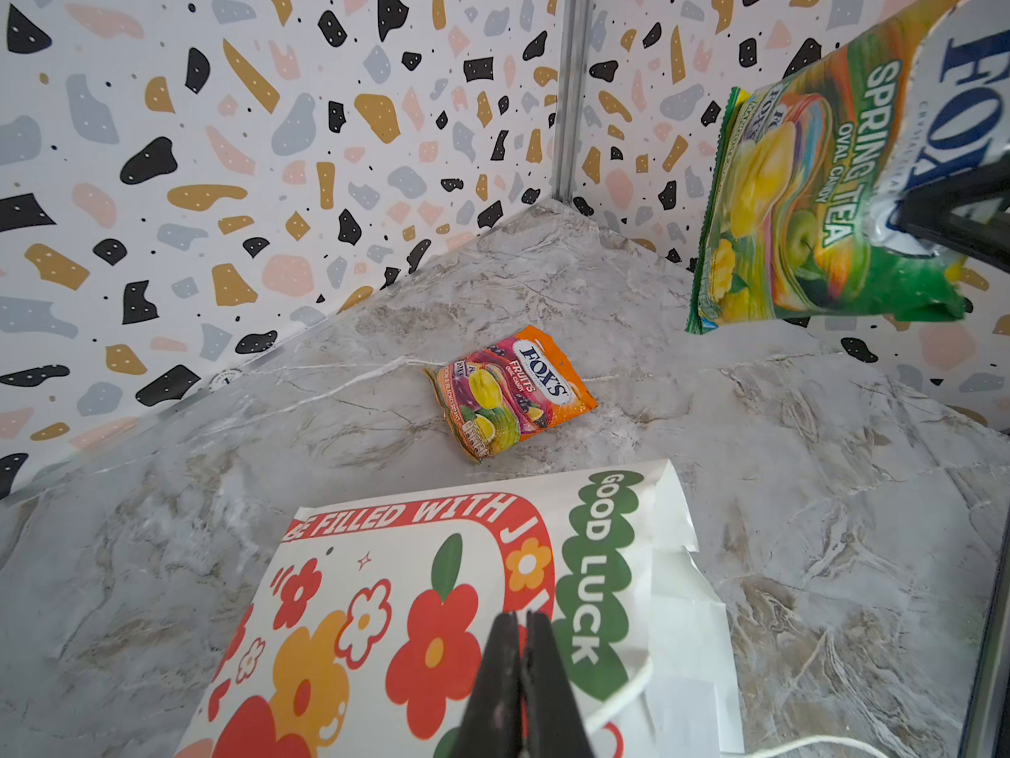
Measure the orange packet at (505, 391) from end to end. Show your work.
Actual size ≈ 15.6 cm
Edges: (446, 419), (569, 362)
Size in pixels = √((569 - 446)² + (419 - 362)²) = 136 px
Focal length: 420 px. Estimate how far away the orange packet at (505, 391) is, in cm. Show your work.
Depth = focal length · actual size / size in pixels = 420 · 15.6 / 136 = 48.2 cm
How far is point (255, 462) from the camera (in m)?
0.434
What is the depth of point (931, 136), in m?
0.161
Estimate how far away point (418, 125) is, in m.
0.541
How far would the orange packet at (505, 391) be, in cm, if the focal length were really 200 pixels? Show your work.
Depth = focal length · actual size / size in pixels = 200 · 15.6 / 136 = 22.9 cm
